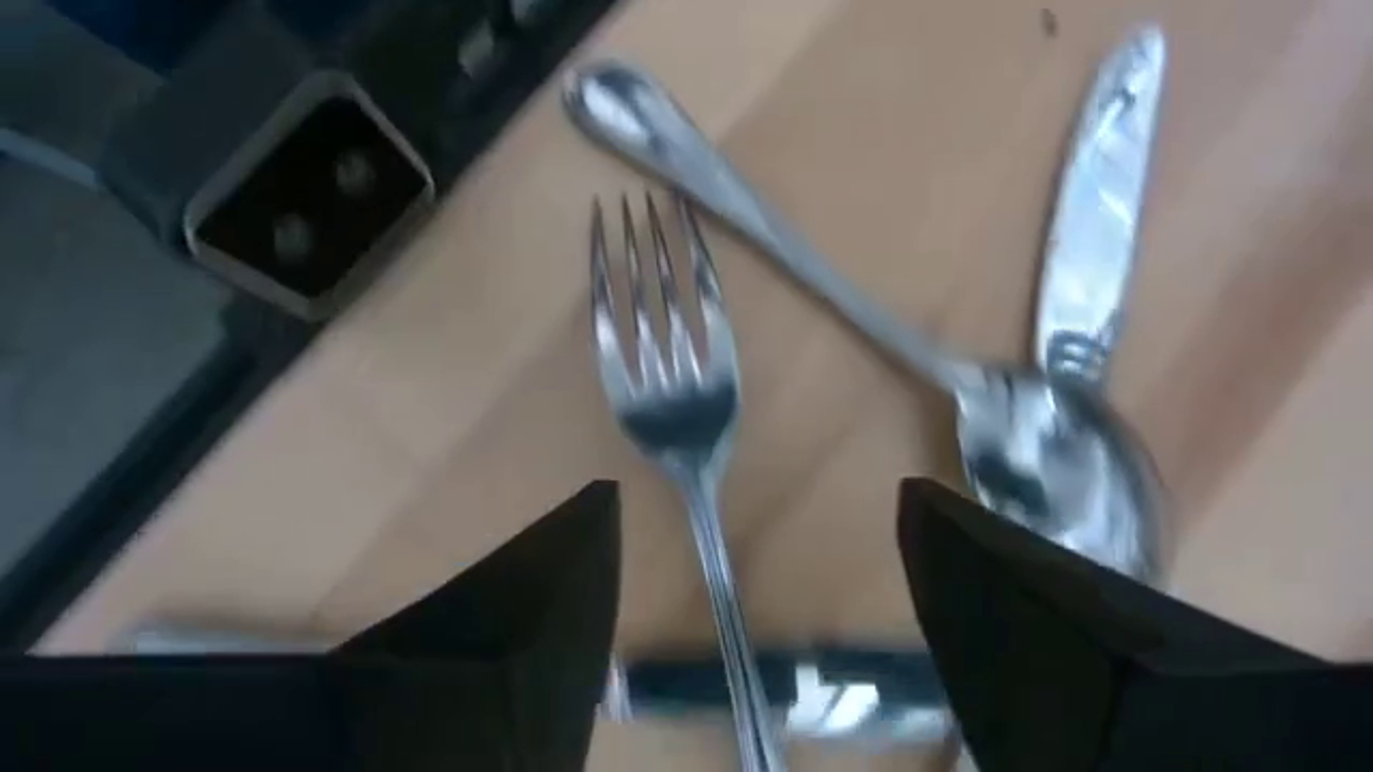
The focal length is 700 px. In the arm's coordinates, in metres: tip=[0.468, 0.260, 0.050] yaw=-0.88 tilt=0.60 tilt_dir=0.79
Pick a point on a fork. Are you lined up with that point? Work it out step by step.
Fork: at (676, 408)
Spot straight below the gripper: (750, 520)
Gap right in the image ≈ -0.016 m
Gap up in the image ≈ 0.025 m
Image right, in the arm's axes = (cos(yaw), sin(yaw)) = (cos(-0.88), sin(-0.88)) = (0.637, -0.771)
Image up, in the arm's axes = (-sin(yaw), cos(yaw)) = (0.771, 0.637)
Move = gap right × image right + gap up × image up = -0.016 × (0.637, -0.771) + 0.025 × (0.771, 0.637) = (0.009, 0.028) m
Goal = tip + move = (0.468, 0.260) + (0.009, 0.028) = (0.477, 0.288) m
Distance to move = √(0.009² + 0.028²) = 0.029 m
Lined up (within 0.02 m)? 0.029 ≥ 0.02, so no
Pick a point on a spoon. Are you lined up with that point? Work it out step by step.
Spoon: at (1030, 438)
Spot straight below the gripper: (750, 520)
Gap right in the image ≈ 0.062 m
Gap up in the image ≈ 0.018 m
Image right, in the arm's axes = (cos(yaw), sin(yaw)) = (cos(-0.88), sin(-0.88)) = (0.637, -0.771)
Image up, in the arm's axes = (-sin(yaw), cos(yaw)) = (0.771, 0.637)
Move = gap right × image right + gap up × image up = 0.062 × (0.637, -0.771) + 0.018 × (0.771, 0.637) = (0.053, -0.036) m
Goal = tip + move = (0.468, 0.260) + (0.053, -0.036) = (0.521, 0.224) m
Distance to move = √(0.053² + (-0.036)²) = 0.064 m
Lined up (within 0.02 m)? 0.064 ≥ 0.02, so no
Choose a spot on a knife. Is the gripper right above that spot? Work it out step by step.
Knife: at (1099, 183)
Spot straight below the gripper: (750, 520)
Gap right in the image ≈ 0.083 m
Gap up in the image ≈ 0.077 m
Image right, in the arm's axes = (cos(yaw), sin(yaw)) = (cos(-0.88), sin(-0.88)) = (0.637, -0.771)
Image up, in the arm's axes = (-sin(yaw), cos(yaw)) = (0.771, 0.637)
Move = gap right × image right + gap up × image up = 0.083 × (0.637, -0.771) + 0.077 × (0.771, 0.637) = (0.112, -0.015) m
Goal = tip + move = (0.468, 0.260) + (0.112, -0.015) = (0.580, 0.245) m
Distance to move = √(0.112² + (-0.015)²) = 0.113 m
Lined up (within 0.02 m)? 0.113 ≥ 0.02, so no
